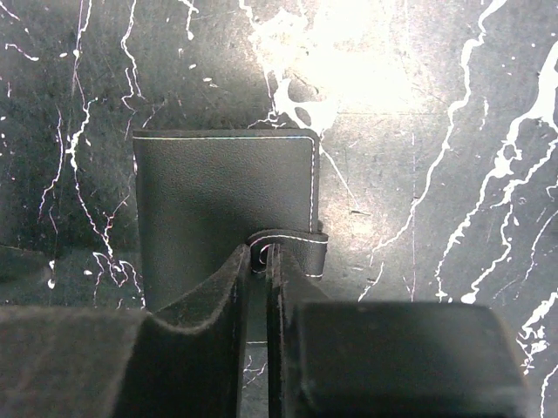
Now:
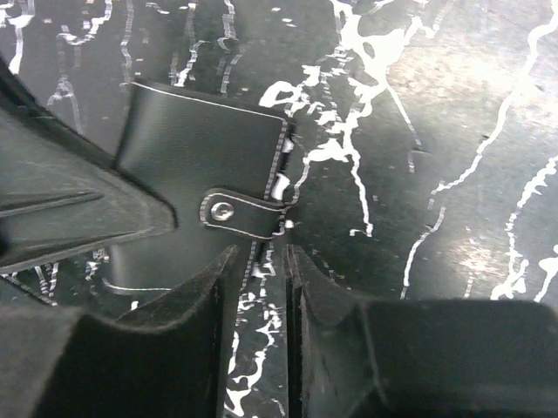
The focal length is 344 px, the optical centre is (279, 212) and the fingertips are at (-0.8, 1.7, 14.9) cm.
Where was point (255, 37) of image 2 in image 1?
[170, 96]
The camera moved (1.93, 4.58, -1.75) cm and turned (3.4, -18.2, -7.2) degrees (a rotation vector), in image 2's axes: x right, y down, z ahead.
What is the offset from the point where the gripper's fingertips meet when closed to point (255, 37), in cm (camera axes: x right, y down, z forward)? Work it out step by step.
Match in image 1: (170, 96)
Lens distortion: small
Without the rotation = (170, 96) rotated by (-3.4, 18.2, 7.2) degrees = (296, 117)
Disparity in y = 117 - 37 = 80 px
Pixels from centre = 117 - 212 = -95 px
Depth = (focal length * move down - pixels from centre * move ahead) / disparity = (344 * 4.58 - (-95) * (-1.75)) / 80 = (1575.52 - 166.25) / 80 = 1409.27 / 80 = 17.6 cm
Right of the camera = (x - centre x) * depth / focal length = (255 - 279) * 17.6 / 344 = -1.2 cm
Down from the camera = (y - centre y) * depth / focal length = (37 - 212) * 17.6 / 344 = -9.0 cm
From the fingertips = (right, down, depth) - fingertips = (-1.2, -9.0, 17.6) - (-0.8, 1.7, 14.9) = (-0.4, -10.7, 2.7) cm
Would closing now pinch that exact spot? no
